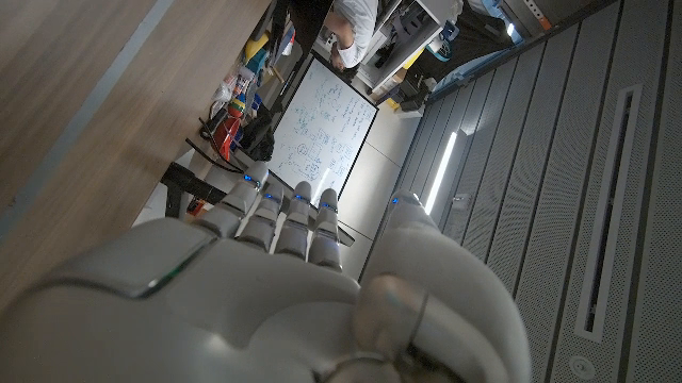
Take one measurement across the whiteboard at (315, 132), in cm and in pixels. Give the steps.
Actual size ≈ 71.9 cm
Edge pixels: (283, 116), (357, 153)
Size in the image = sqrt((357 - 283)^2 + (153 - 116)^2) = 83 px
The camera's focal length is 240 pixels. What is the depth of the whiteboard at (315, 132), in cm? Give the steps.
Depth = focal length * actual size / size in the image = 240 * 71.9 / 83 = 207.9 cm
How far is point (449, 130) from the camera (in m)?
2.25
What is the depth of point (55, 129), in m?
0.18
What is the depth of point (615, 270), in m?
0.99
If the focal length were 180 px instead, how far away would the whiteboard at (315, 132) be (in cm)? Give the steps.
Depth = focal length * actual size / size in the image = 180 * 71.9 / 83 = 155.9 cm
